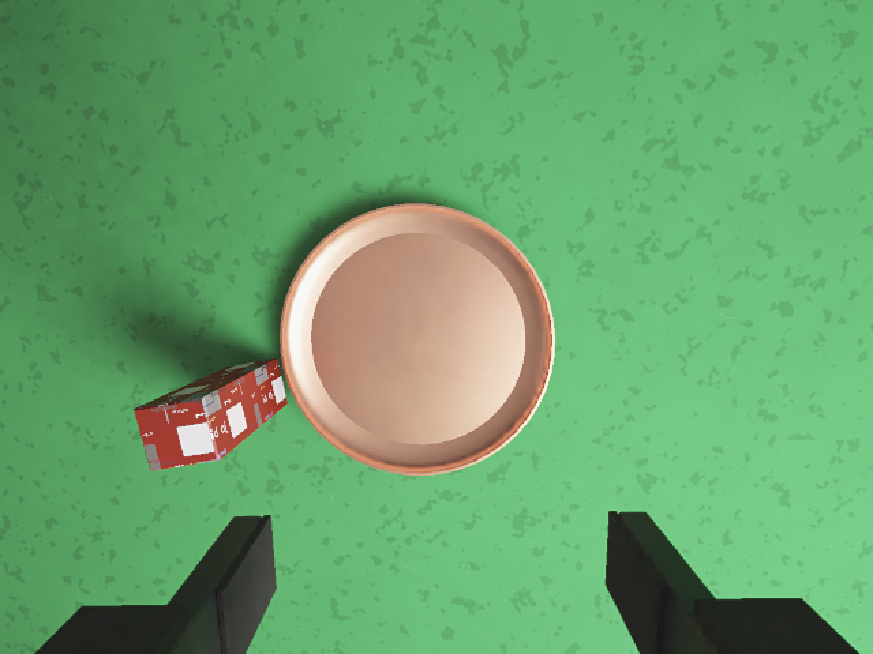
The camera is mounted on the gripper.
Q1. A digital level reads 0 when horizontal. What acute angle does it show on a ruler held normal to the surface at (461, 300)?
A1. 90 degrees

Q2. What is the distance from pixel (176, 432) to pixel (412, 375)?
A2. 0.117 meters

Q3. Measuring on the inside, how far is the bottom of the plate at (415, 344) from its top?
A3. 0.010 meters

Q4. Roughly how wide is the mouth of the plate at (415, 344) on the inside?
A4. 0.143 meters

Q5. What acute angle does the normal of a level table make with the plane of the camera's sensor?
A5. 82 degrees

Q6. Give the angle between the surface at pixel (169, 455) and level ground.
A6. 0 degrees

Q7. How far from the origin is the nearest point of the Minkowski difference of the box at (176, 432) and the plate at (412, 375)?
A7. 0.007 meters

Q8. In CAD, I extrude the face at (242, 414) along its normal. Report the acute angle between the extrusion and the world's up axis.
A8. 90 degrees

